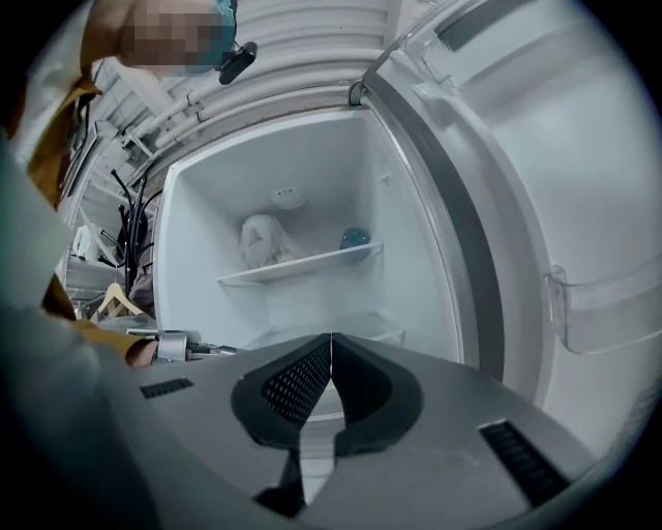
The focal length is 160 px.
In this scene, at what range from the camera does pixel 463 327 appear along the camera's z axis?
0.451ft

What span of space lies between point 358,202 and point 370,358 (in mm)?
431

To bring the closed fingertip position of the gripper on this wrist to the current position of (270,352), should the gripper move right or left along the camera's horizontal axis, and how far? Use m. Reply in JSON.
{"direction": "left", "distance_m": 0.028}

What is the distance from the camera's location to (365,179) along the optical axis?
1.116 ft

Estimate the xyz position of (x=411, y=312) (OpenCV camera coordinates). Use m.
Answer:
(0.152, 0.096, 0.274)

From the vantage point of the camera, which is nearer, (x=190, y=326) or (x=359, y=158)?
(x=190, y=326)

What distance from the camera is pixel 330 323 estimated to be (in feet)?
1.89

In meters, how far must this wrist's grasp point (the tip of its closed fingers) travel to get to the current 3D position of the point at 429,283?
0.18

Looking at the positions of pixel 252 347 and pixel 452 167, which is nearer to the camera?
pixel 452 167

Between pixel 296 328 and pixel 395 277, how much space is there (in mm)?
438

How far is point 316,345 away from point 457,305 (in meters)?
0.16

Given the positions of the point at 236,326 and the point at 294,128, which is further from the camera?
the point at 236,326

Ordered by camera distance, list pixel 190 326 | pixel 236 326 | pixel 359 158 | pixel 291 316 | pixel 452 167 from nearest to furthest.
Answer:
pixel 452 167 → pixel 190 326 → pixel 359 158 → pixel 236 326 → pixel 291 316

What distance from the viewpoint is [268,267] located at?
336mm

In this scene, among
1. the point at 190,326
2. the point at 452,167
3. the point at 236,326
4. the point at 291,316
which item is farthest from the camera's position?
the point at 291,316

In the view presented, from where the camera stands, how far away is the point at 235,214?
0.42 m

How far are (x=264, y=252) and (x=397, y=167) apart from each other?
1.406 feet

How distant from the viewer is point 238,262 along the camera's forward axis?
0.44 m

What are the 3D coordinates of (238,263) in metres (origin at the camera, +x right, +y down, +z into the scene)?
(-0.289, 0.005, 0.443)

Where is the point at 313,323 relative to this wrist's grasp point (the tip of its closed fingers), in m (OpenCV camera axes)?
(-0.062, 0.185, 0.473)

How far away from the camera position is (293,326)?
578mm

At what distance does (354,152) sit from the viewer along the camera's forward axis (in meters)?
0.31

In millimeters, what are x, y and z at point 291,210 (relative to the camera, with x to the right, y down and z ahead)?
(-133, -167, 488)

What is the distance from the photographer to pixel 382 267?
1.246 ft

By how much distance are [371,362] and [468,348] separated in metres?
0.15

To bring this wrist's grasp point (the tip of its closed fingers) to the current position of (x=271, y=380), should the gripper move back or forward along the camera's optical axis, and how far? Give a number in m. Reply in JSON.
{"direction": "back", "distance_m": 0.051}

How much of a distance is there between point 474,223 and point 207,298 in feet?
1.50
